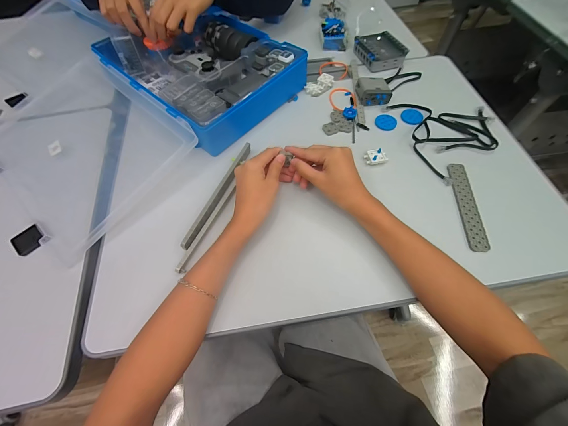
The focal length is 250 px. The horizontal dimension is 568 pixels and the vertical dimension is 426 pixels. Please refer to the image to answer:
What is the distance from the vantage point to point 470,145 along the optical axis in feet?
1.46

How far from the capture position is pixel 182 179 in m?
0.41

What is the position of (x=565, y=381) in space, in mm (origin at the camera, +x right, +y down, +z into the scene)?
(239, 143, 216)

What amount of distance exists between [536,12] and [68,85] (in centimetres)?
114.8

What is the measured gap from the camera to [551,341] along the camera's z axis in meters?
0.84

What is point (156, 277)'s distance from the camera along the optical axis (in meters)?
0.38

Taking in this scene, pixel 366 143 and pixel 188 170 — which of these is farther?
pixel 366 143

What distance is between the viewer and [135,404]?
0.752 ft

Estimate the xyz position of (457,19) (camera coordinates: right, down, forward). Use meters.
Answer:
(0.643, -0.717, 0.944)

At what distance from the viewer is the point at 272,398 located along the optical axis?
396 mm

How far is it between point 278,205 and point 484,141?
1.242 feet

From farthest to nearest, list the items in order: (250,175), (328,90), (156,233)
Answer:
(328,90), (156,233), (250,175)

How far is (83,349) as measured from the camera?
0.990ft

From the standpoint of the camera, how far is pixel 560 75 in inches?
25.19

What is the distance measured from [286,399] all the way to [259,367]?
0.07m

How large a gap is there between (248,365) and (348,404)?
164mm

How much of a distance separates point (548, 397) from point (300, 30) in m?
0.80

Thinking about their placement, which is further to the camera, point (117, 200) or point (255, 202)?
point (117, 200)

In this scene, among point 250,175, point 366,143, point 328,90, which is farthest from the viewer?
point 328,90

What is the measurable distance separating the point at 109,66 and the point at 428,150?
59.8 centimetres

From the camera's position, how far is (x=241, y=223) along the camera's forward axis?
32.8 centimetres

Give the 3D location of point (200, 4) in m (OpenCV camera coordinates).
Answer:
(-0.153, -0.381, 0.464)

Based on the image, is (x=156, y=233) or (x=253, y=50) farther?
(x=253, y=50)
